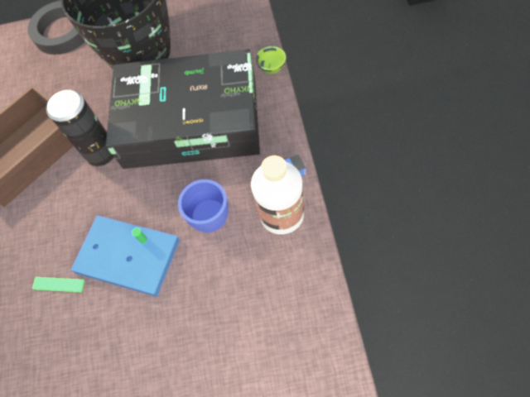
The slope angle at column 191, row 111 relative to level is 0 deg.
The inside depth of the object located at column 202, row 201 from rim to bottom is 4.6 cm.
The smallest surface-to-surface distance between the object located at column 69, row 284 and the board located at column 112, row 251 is 0.6 cm.
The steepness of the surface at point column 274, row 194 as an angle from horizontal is 54 deg.
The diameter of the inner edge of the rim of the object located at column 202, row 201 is 6.0 cm.
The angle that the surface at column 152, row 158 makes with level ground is 90 deg.
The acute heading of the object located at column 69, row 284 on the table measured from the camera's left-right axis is 5 deg.
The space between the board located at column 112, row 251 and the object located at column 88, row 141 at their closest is 9.1 cm.
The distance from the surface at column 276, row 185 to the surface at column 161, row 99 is 25.6 cm.
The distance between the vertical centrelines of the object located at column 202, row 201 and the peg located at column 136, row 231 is 10.0 cm.
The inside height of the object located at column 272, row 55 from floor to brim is 1.4 cm.
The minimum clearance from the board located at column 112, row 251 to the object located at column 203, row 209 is 2.4 cm.
